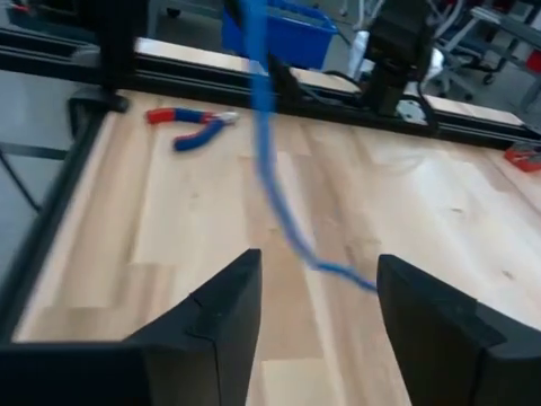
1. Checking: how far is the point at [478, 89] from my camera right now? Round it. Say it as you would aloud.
three hundred forty-four centimetres
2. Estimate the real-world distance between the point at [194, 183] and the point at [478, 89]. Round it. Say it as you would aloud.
three hundred eighty-nine centimetres
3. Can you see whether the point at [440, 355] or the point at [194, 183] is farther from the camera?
the point at [194, 183]
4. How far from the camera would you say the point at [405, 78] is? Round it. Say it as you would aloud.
forty-nine centimetres
